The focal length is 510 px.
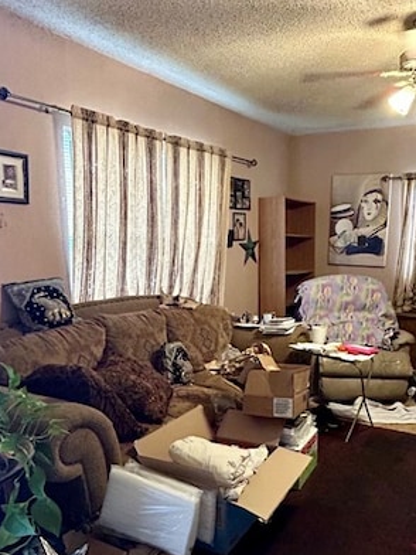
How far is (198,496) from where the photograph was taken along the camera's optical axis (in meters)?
1.91

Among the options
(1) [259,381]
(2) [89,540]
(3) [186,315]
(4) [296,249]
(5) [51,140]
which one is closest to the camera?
(2) [89,540]

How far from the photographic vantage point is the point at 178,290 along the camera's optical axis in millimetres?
3977

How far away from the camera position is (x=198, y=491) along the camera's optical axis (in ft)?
6.34

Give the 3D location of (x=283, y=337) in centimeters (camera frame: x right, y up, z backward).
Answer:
(60, -48, -387)

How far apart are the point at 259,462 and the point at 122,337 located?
1.26 metres

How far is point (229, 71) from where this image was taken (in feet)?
11.6

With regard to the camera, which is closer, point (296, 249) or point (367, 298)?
point (367, 298)

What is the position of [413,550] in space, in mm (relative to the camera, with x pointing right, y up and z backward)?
(910, -1207, -2046)

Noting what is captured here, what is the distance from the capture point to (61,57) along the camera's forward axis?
10.2ft

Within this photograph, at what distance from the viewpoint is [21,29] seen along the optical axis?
9.44 ft

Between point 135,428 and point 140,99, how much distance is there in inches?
89.9

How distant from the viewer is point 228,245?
15.0ft

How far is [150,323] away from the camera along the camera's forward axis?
334 centimetres

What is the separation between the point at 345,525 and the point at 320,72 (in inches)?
111

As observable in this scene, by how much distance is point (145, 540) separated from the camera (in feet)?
6.28

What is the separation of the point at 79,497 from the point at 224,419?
35.5 inches

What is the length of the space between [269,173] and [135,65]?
1973 millimetres

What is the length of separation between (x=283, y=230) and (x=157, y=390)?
2.60 metres

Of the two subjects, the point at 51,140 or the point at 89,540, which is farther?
the point at 51,140

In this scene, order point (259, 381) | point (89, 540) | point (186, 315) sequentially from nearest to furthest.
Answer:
point (89, 540), point (259, 381), point (186, 315)

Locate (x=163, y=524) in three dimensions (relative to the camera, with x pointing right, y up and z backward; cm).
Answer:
(-16, -95, -188)

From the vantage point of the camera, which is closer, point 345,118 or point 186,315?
point 186,315
